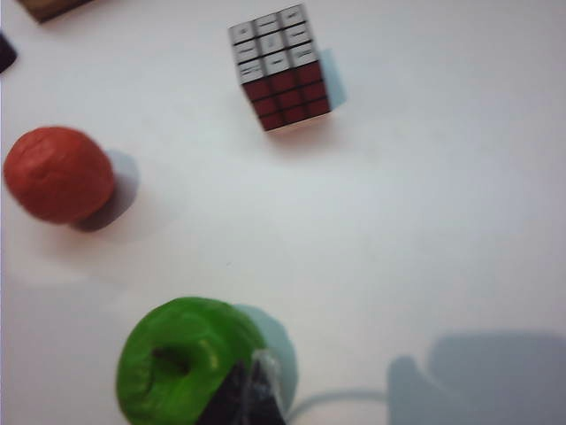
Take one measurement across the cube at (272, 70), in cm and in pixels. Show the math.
Actual span ≈ 5.5 cm
Edge pixels: (239, 80), (318, 57)
Span in the image = √((318 − 239)² + (80 − 57)²) = 82 px
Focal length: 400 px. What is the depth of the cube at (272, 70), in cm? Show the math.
Distance from the camera = focal length × actual span ÷ span in the image = 400 × 5.5 ÷ 82 = 26.8 cm
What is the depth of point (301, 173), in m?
0.302
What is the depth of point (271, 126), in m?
0.320
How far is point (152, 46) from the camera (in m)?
0.393
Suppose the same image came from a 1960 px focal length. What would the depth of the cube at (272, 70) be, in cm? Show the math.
Distance from the camera = focal length × actual span ÷ span in the image = 1960 × 5.5 ÷ 82 = 131.5 cm
